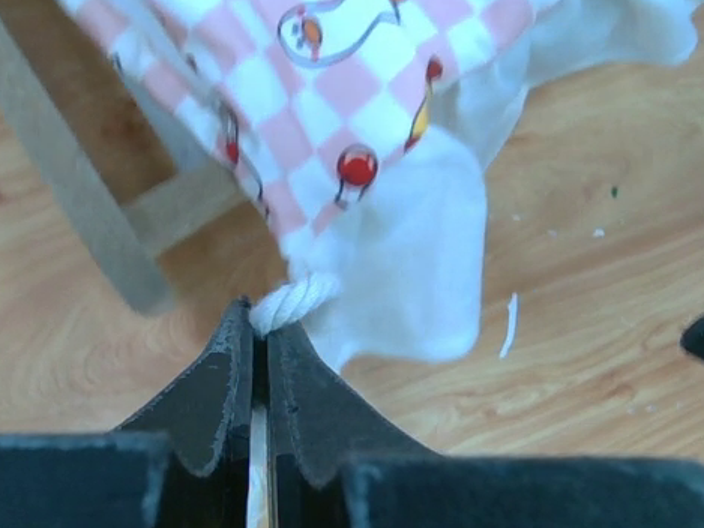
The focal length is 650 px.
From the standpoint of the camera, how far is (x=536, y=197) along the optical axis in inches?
14.00

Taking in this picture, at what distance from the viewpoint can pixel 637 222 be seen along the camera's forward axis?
0.37 meters

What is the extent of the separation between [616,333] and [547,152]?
0.10 metres

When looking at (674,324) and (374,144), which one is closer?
(374,144)

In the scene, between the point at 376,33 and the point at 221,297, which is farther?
the point at 221,297

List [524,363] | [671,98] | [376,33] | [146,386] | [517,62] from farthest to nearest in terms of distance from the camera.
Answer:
[671,98], [524,363], [146,386], [517,62], [376,33]

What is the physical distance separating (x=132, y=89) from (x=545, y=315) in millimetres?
235

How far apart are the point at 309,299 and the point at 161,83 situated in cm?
9.9

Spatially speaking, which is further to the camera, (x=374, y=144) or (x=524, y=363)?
(x=524, y=363)

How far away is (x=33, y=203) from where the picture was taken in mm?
291

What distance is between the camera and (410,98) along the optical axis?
0.20 meters

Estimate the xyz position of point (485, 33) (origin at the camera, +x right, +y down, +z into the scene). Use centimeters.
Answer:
(4.2, -7.4, 21.3)

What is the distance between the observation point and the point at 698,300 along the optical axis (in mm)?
372

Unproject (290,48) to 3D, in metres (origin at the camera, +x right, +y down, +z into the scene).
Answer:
(-0.019, -0.064, 0.190)

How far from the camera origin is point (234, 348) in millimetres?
109

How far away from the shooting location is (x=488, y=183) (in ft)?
1.15

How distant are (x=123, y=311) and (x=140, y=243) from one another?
14.6cm

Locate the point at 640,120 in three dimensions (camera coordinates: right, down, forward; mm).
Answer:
(157, -79, 376)

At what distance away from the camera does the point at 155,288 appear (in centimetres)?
17.2

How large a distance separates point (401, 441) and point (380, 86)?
13.8 centimetres

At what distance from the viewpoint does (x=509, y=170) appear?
1.160ft

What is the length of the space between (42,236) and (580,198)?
27.6 cm

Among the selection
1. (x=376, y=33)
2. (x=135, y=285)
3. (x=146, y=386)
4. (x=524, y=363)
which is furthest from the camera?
(x=524, y=363)
